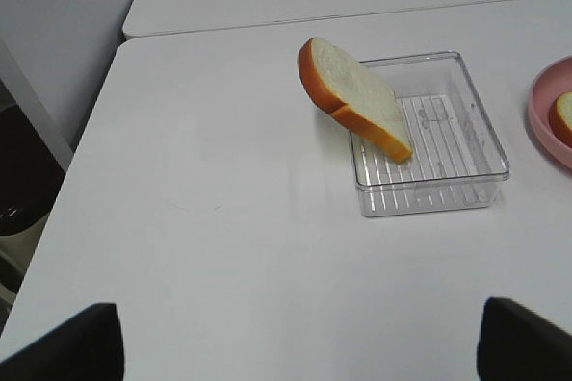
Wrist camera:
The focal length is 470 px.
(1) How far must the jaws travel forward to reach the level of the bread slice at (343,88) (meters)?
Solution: Roughly 0.35 m ahead of the tips.
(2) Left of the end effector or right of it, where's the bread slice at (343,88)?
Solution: The bread slice at (343,88)? right.
